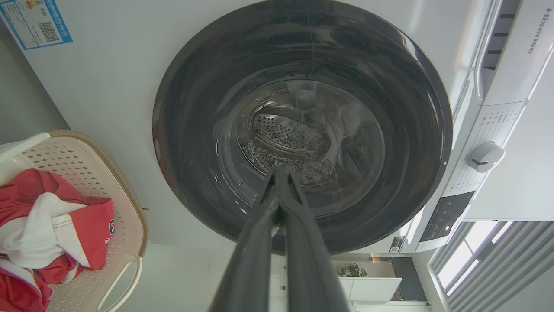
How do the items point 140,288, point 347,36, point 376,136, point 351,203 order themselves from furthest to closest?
point 140,288 → point 351,203 → point 376,136 → point 347,36

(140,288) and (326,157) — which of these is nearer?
(326,157)

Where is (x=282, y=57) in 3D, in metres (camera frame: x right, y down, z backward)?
(0.007, -0.139, -0.274)

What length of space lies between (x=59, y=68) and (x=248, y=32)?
30.5 centimetres

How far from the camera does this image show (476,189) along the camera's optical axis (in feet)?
1.384

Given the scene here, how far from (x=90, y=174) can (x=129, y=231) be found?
13.5cm

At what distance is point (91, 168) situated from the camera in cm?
36.3

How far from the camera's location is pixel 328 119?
344 mm

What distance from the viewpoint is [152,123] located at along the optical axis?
32.2 centimetres

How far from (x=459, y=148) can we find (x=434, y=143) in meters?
0.117

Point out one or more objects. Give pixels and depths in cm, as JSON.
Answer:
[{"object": "basket", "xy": [129, 208], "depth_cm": 40.3}]

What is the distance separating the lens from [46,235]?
1.056 ft

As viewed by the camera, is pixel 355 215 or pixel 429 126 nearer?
pixel 429 126

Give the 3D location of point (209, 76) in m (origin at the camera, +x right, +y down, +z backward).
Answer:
(-0.092, -0.120, -0.288)

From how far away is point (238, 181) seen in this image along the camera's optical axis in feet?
1.444

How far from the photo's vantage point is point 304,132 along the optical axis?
380 mm

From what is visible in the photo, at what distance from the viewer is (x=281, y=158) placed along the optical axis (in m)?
0.421

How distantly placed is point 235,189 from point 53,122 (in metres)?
0.359
